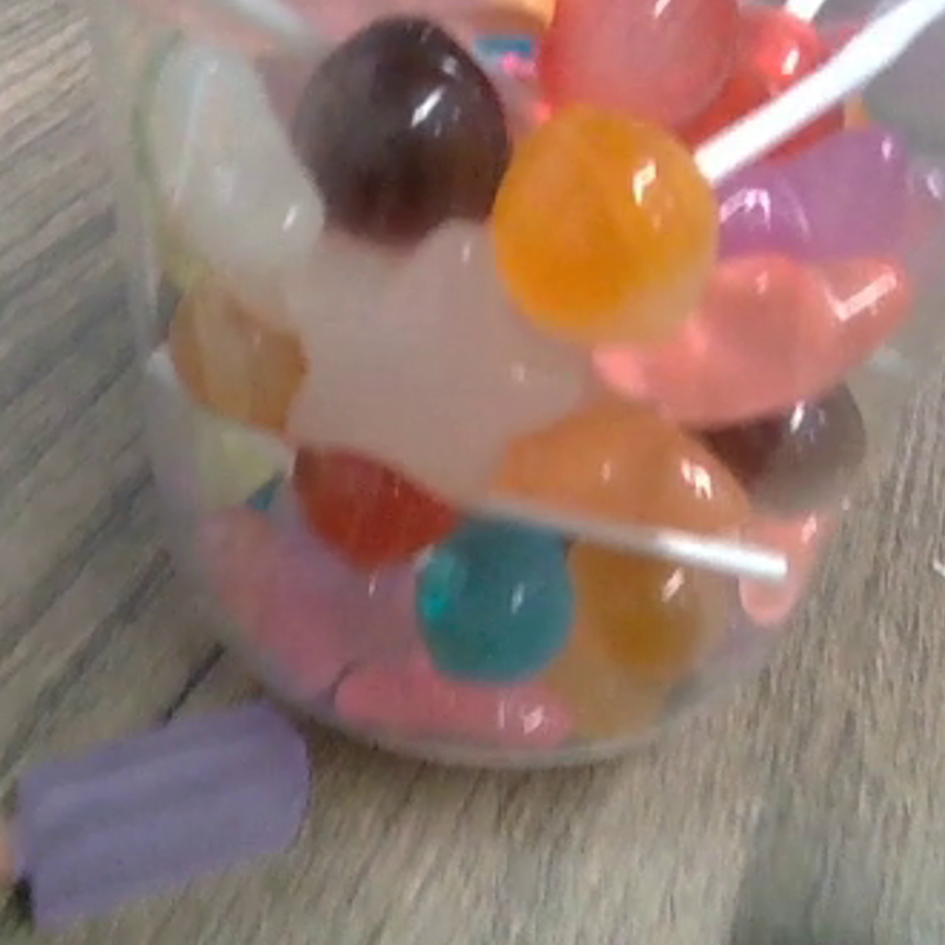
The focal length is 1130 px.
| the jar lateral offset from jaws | 0.006 m right |
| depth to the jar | 0.067 m |
